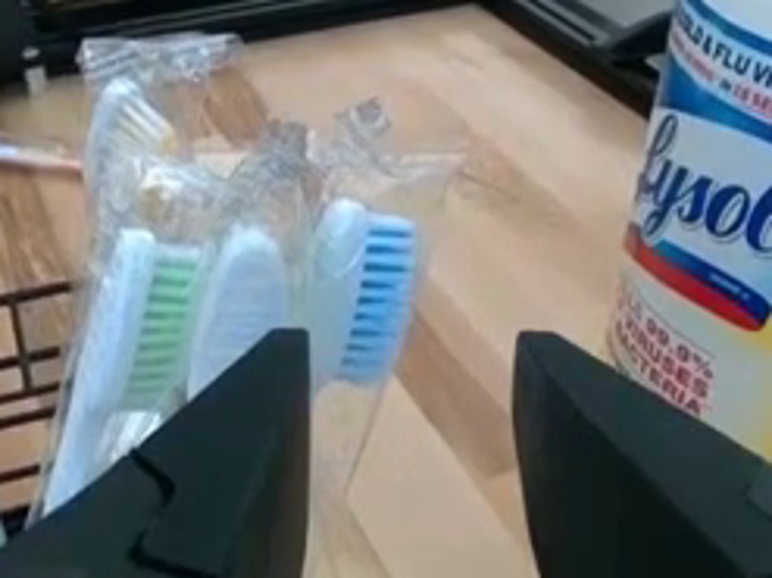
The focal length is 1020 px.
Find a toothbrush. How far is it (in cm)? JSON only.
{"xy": [367, 242], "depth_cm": 15.5}
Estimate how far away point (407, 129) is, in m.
0.57
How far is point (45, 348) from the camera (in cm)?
41.4
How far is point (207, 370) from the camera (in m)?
0.15
